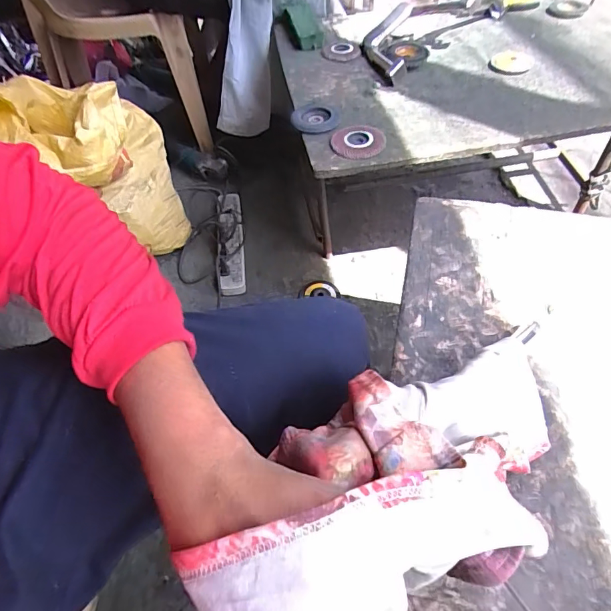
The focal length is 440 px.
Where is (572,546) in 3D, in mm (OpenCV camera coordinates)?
(234, 211, 385)

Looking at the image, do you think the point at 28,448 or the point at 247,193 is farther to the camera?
the point at 247,193

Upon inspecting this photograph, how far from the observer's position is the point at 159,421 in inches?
9.70

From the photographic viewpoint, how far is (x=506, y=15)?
40.41 inches

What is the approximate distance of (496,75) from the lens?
0.871 meters

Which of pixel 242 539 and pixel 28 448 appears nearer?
pixel 242 539

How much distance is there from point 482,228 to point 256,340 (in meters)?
0.391

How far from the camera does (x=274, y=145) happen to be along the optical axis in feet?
4.593

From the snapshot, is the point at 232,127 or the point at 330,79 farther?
the point at 232,127

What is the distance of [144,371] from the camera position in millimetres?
260

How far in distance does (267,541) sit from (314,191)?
1.068 metres

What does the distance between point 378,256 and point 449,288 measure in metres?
0.594

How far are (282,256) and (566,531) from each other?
0.867 m

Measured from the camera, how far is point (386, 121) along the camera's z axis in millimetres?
808

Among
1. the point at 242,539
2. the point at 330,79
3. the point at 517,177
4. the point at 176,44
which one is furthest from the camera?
the point at 517,177

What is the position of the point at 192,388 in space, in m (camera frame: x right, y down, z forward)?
(-0.066, 0.049, 0.262)

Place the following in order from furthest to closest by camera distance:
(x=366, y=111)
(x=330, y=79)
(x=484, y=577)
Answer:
1. (x=330, y=79)
2. (x=366, y=111)
3. (x=484, y=577)

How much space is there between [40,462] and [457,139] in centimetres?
73.9

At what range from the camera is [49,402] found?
33.5 cm

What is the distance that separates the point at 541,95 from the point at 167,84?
1.283m

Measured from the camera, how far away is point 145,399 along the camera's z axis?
0.254 metres

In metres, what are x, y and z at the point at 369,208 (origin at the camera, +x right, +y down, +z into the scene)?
(0.179, -0.273, 1.224)

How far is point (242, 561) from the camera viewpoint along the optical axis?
201 millimetres
